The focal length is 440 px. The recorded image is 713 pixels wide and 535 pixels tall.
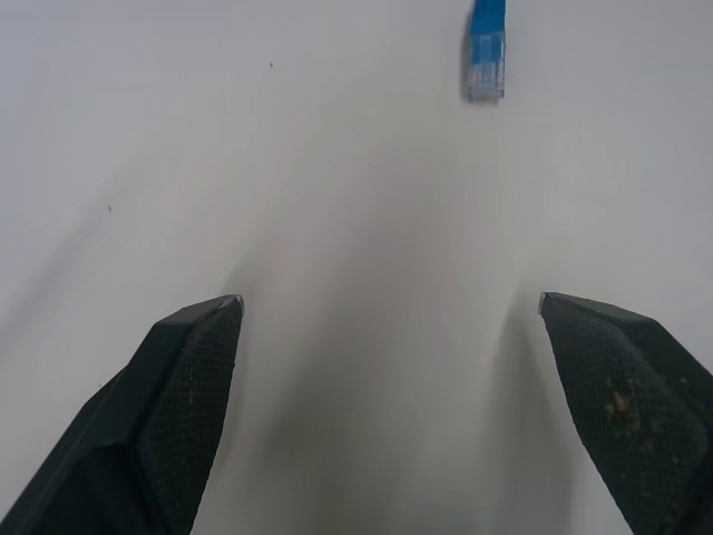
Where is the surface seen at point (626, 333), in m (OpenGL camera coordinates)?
(0.043, -0.010, -0.070)

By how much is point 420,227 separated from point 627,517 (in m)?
0.077

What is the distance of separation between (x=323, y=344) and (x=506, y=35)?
0.381 feet

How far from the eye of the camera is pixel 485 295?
0.113 meters

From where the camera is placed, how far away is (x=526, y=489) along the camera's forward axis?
9.6 centimetres

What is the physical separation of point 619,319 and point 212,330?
0.237 feet

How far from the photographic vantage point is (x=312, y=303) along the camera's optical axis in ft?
0.378

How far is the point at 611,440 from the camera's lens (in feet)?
0.243

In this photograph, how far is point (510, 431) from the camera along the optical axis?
10.1cm

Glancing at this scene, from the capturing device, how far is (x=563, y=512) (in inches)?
3.67

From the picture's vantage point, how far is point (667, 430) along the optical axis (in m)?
0.061

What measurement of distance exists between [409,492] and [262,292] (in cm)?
6.0

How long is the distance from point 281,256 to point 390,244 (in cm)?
3.0

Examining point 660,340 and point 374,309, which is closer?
point 660,340

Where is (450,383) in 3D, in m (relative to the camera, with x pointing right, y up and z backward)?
(0.023, -0.028, -0.106)

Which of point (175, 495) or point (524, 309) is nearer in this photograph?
point (175, 495)

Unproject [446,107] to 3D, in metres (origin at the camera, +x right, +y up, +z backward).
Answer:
(0.028, 0.050, -0.136)

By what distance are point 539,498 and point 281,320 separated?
0.073 m

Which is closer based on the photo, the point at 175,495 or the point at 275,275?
the point at 175,495

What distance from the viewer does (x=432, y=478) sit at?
99mm

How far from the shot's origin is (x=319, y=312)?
0.114 m
